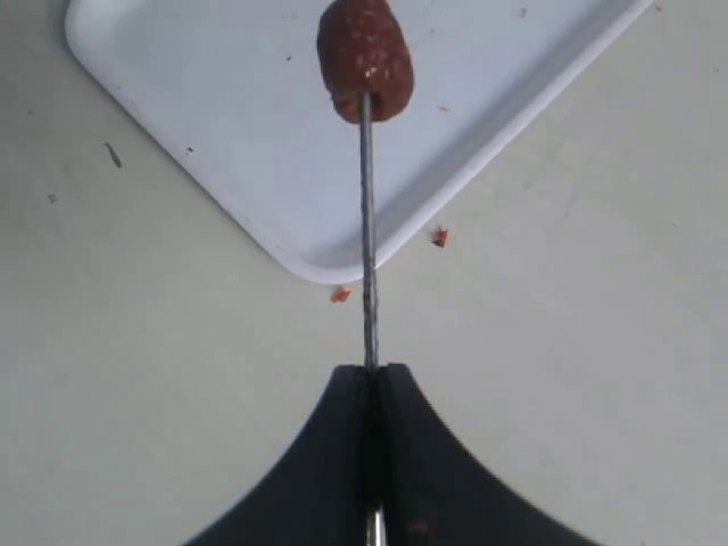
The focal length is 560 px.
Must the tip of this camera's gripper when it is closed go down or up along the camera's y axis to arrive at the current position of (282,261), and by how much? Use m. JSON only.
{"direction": "up", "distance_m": 0.030}

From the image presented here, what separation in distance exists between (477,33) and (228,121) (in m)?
0.127

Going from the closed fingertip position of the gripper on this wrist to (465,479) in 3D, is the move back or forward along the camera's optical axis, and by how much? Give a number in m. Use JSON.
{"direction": "back", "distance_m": 0.045}

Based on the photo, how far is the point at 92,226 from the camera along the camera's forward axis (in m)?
0.246

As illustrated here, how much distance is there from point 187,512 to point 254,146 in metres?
0.154

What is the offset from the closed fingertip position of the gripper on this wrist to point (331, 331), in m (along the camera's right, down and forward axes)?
(-0.014, 0.000, 0.115)

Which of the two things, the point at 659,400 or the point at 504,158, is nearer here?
the point at 659,400

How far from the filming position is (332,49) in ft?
0.355

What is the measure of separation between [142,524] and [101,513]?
1.6 centimetres

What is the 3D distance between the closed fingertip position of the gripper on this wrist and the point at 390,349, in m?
0.114

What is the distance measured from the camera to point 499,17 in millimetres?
277

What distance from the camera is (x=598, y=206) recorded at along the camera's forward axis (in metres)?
0.253

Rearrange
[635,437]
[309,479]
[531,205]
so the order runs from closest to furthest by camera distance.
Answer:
[309,479], [635,437], [531,205]

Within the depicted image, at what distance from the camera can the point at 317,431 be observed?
8.9 cm

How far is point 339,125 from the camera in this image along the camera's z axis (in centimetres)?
26.0

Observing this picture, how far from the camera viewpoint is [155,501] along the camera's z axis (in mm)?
217

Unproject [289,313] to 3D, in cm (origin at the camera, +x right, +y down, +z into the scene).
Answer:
(-3.1, 2.6, 23.7)

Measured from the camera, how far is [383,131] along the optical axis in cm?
26.0

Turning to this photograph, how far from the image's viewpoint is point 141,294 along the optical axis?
0.783 ft

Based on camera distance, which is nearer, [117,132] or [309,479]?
[309,479]

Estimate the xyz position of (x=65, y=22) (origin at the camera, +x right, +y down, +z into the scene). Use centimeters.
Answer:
(-13.9, -10.7, 26.5)

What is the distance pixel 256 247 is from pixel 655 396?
0.177 meters

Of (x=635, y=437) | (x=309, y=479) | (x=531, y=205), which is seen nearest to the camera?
(x=309, y=479)

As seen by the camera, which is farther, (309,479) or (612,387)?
(612,387)

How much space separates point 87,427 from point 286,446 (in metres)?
0.079

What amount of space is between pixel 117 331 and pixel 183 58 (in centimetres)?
13.0

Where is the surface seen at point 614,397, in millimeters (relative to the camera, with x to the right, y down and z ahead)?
(103, 60, 231)
